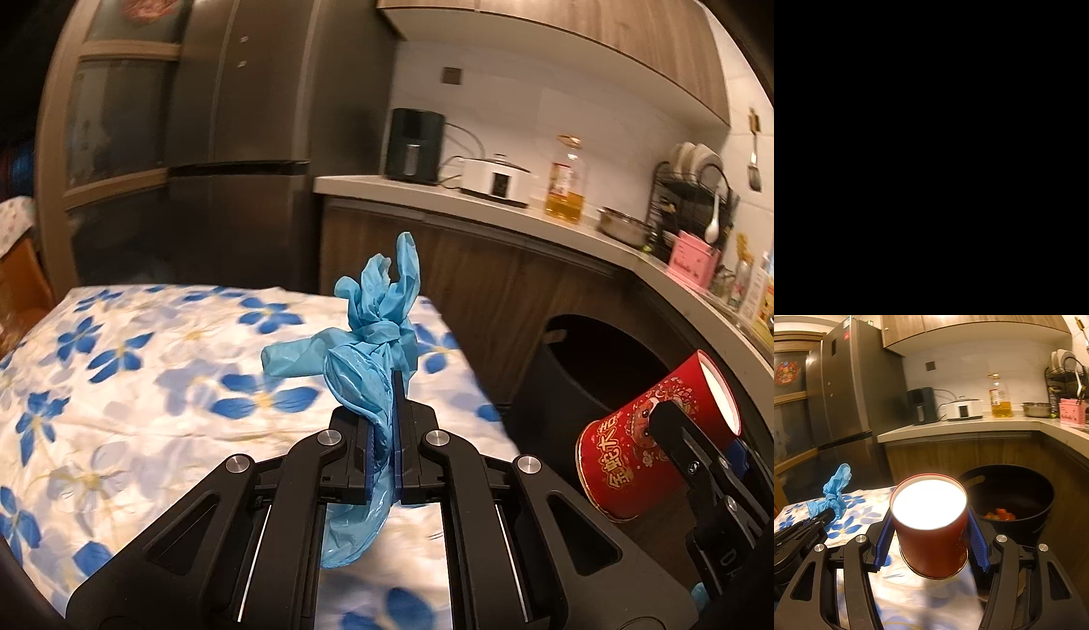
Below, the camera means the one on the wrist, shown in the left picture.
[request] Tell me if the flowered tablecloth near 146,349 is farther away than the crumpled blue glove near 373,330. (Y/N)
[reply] Y
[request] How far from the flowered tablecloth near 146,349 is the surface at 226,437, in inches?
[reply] 7.1 in
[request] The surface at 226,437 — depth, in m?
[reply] 0.205 m
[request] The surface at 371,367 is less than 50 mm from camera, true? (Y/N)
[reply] N
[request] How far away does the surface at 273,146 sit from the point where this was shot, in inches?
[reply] 27.6 in
